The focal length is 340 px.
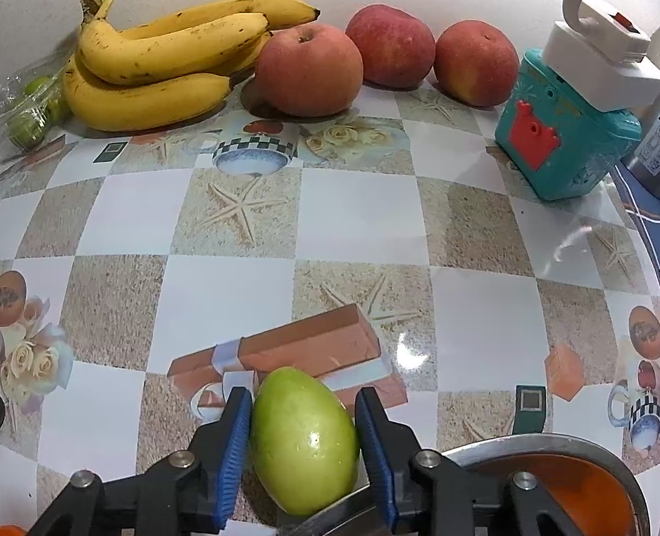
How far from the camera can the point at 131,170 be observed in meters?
0.192

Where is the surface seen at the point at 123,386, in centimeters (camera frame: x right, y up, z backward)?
(-9.8, -5.4, -12.9)

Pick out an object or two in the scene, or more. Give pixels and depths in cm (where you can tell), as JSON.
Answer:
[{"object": "teal box", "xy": [564, 133]}, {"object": "desk", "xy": [220, 285], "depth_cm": 15.6}, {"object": "steel bowl", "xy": [493, 446], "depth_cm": 9.7}, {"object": "green mango", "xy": [305, 441], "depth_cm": 9.4}]

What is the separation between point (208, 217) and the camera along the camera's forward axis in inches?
6.86

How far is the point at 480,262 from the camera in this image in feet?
0.556

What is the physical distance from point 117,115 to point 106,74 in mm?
38

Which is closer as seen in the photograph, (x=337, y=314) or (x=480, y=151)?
(x=337, y=314)

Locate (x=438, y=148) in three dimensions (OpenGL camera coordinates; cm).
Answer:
(7.5, 8.3, -21.2)

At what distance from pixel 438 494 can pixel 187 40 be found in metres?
0.268

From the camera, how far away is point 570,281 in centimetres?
17.0

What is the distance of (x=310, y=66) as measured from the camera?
0.588 ft

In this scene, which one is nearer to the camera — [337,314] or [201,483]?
[201,483]

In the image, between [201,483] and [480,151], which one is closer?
[201,483]

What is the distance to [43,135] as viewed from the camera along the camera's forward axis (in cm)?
22.0

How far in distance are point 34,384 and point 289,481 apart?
157 millimetres

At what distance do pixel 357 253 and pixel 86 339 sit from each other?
14.9 centimetres

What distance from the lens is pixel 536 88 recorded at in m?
0.161

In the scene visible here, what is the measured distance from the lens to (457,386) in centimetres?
13.7
